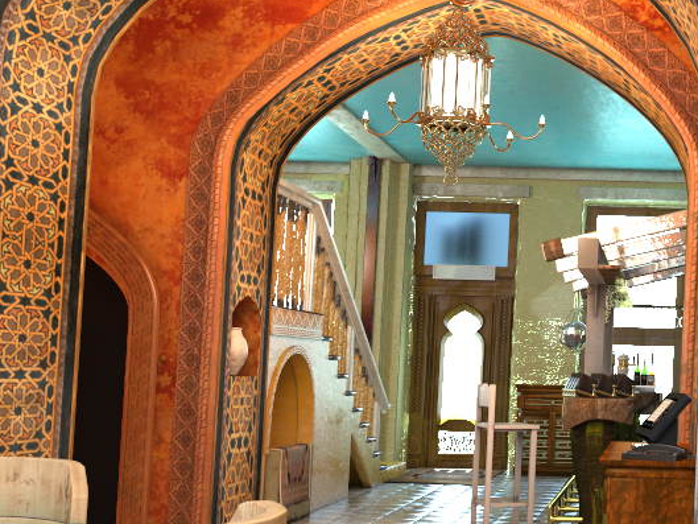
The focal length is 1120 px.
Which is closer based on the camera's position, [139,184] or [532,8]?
[532,8]

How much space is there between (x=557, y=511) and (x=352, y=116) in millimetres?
5529

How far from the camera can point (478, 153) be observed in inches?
618

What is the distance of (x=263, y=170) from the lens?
32.7ft

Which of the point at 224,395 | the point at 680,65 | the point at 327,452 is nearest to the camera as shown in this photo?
the point at 680,65

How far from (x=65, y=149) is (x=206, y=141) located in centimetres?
239

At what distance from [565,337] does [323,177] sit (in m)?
5.52

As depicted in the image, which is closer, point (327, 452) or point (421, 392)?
point (327, 452)

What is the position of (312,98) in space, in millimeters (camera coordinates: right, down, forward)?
(-290, -1349, 9842)

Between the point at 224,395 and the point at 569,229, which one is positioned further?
the point at 569,229

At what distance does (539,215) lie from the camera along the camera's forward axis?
53.8 feet

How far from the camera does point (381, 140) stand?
15.1 metres

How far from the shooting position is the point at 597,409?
9.54m

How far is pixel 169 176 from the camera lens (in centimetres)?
939

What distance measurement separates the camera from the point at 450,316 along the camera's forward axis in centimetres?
1682

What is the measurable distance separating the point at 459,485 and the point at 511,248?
3.94 metres

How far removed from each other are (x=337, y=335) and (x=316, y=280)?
98 cm

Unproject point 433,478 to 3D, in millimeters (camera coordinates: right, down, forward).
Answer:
(1137, 2868, 15022)

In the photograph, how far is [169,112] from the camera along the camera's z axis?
9441mm

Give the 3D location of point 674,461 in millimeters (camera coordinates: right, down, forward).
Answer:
(1526, 943, 5117)

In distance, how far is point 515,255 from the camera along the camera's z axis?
54.2 feet

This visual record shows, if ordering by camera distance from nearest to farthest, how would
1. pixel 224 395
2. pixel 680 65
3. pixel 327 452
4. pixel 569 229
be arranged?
pixel 680 65 → pixel 224 395 → pixel 327 452 → pixel 569 229

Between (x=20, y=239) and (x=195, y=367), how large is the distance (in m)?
2.79
